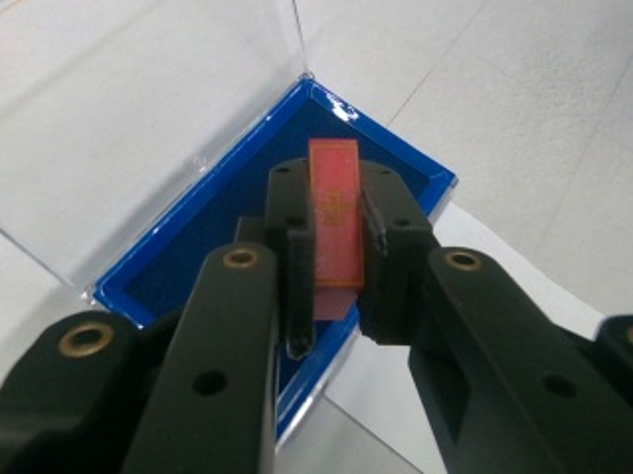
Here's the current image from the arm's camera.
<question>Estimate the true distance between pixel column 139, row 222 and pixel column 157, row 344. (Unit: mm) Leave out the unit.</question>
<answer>118</answer>
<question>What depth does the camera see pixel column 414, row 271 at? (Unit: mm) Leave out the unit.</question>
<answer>86</answer>
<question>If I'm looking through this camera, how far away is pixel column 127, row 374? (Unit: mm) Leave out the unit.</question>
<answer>59</answer>
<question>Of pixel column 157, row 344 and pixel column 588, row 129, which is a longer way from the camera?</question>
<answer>pixel column 588, row 129</answer>
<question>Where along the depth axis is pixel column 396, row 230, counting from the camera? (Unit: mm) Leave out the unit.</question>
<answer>85</answer>
